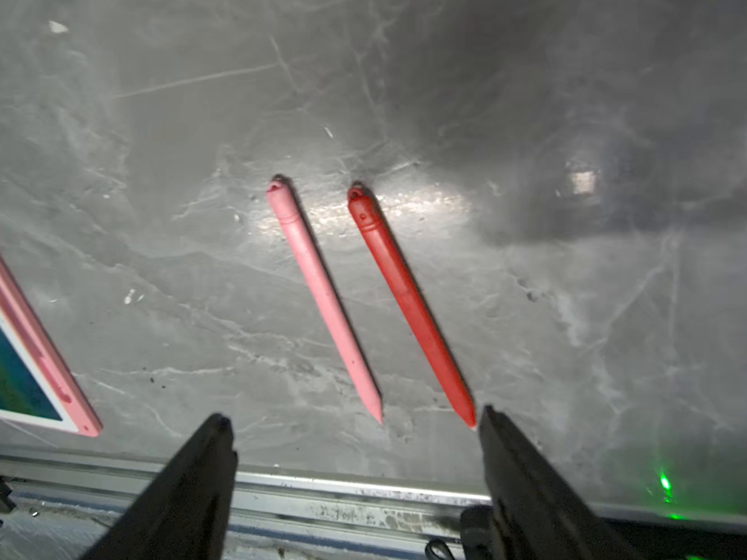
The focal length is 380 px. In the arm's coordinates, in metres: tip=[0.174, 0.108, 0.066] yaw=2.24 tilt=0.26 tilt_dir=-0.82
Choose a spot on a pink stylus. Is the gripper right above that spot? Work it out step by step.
Pink stylus: pixel (323, 293)
Where the gripper would land: (378, 283)
Gap right in the picture ≈ -0.021 m
Gap up in the picture ≈ -0.006 m
Picture right, in the arm's axes = (cos(yaw), sin(yaw)) = (cos(2.24), sin(2.24)) = (-0.620, 0.784)
Picture up, in the arm's axes = (-sin(yaw), cos(yaw)) = (-0.784, -0.620)
Move = gap right · picture right + gap up · picture up = -0.021 · (-0.620, 0.784) + (-0.006) · (-0.784, -0.620) = (0.018, -0.013) m
Goal = tip + move = (0.174, 0.108) + (0.018, -0.013) = (0.192, 0.095) m
Distance to move = √(0.018² + (-0.013)²) = 0.022 m
Lined up (within 0.02 m)? 0.022 ≥ 0.02, so no
